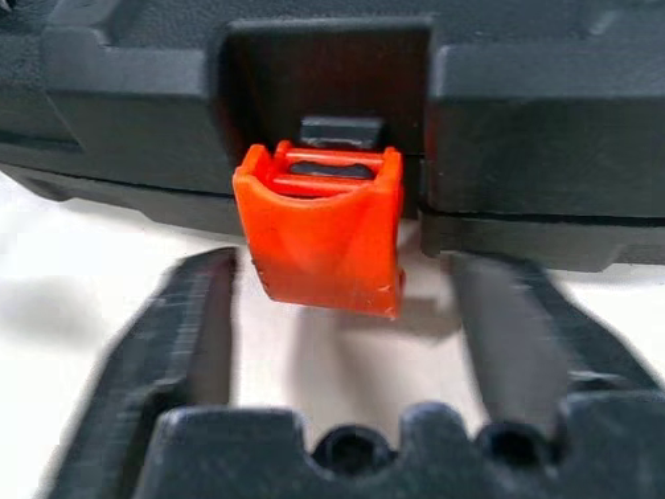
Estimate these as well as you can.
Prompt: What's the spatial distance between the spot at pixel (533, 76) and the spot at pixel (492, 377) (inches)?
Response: 1.9

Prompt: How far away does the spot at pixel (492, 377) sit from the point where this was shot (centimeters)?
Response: 9.0

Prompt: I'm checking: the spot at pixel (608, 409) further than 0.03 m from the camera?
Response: Yes

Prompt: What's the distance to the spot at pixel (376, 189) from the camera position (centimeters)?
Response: 8.5

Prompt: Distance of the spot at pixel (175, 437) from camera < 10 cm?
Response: Yes

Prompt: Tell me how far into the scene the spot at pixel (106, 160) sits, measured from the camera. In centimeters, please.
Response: 11.6

